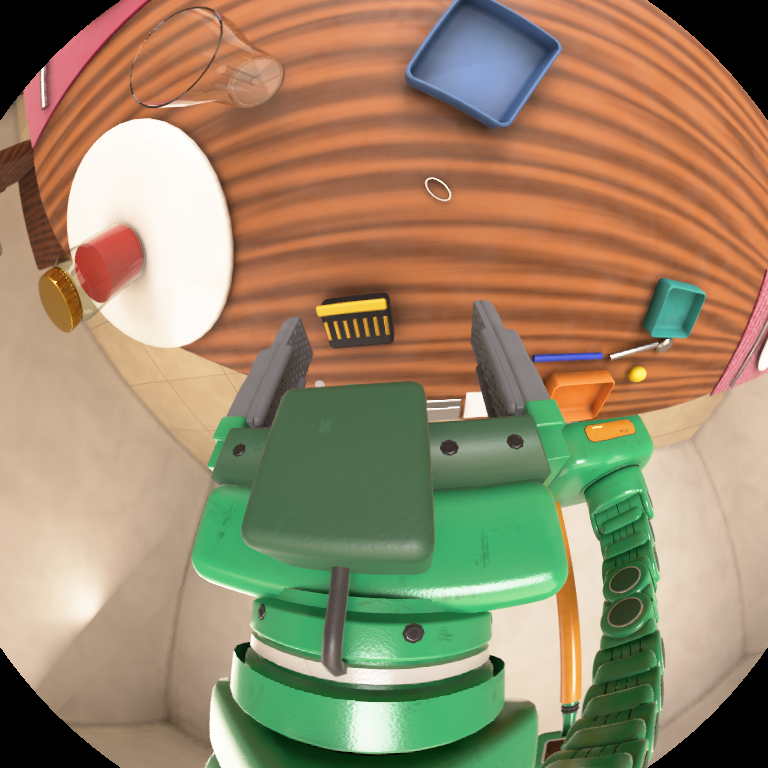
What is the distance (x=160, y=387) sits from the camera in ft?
5.498

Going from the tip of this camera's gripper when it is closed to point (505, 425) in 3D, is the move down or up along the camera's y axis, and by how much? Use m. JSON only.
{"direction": "down", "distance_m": 0.043}

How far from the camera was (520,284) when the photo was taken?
0.320 metres

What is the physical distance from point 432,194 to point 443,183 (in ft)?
0.058

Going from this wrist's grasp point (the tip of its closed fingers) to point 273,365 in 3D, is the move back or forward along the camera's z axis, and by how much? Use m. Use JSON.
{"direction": "back", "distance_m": 0.034}

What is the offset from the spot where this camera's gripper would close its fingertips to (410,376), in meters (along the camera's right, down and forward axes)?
(0.041, 0.020, 0.292)

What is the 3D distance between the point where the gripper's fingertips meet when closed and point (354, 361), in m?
0.279

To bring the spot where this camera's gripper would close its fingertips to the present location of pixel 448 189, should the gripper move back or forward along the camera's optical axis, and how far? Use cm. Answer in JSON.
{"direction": "forward", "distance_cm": 8.9}

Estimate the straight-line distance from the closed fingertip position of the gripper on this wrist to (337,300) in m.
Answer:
0.207

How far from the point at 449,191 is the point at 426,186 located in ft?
0.083

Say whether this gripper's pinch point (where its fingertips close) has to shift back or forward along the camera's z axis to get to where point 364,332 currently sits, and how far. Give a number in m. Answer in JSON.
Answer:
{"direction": "forward", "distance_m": 0.202}

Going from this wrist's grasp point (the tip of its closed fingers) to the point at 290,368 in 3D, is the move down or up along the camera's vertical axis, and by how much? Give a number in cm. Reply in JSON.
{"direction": "down", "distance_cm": 2.4}

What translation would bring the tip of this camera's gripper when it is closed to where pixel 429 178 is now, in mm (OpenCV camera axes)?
(46, -184, 82)

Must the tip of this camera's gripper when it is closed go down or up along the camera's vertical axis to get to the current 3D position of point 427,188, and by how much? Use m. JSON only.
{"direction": "up", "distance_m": 0.175}

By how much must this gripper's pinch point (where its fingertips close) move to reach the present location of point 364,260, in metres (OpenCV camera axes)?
(-0.025, -0.116, 0.159)

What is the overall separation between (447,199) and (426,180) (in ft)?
0.102

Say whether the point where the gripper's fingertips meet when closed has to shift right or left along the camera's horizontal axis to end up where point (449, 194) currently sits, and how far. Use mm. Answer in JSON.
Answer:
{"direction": "right", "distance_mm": 68}

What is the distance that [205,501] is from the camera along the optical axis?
2.496 meters

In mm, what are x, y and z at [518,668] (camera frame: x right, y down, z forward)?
(1003, 2122, 1132)

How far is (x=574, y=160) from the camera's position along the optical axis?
0.632ft
